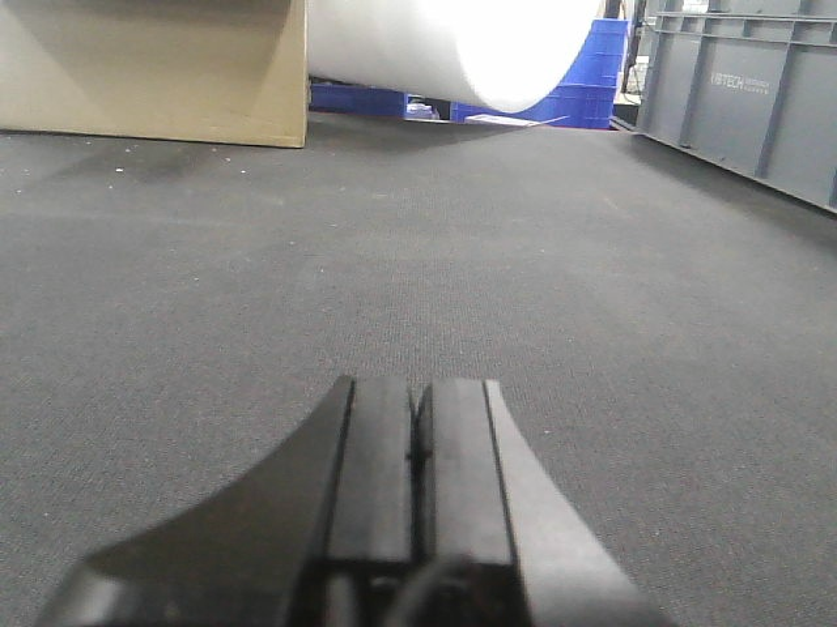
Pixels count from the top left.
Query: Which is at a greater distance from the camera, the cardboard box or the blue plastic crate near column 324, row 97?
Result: the blue plastic crate
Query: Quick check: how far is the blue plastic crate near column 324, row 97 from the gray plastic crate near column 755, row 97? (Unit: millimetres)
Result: 762 millimetres
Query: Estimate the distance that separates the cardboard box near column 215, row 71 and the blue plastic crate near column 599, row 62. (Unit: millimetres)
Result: 927 millimetres
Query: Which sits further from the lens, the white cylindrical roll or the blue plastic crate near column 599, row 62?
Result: the blue plastic crate
